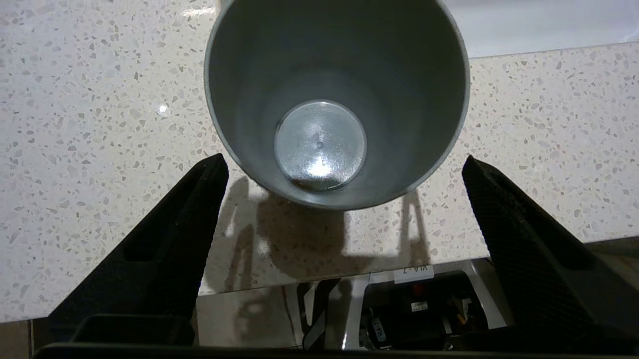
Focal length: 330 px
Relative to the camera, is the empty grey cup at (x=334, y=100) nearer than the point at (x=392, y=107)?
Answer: nope
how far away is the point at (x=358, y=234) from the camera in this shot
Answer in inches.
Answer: 7.8 inches
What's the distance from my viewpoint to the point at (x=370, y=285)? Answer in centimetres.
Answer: 78.9 centimetres
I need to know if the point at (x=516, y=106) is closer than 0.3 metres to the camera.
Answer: yep
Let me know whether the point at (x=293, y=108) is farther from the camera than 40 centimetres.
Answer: nope
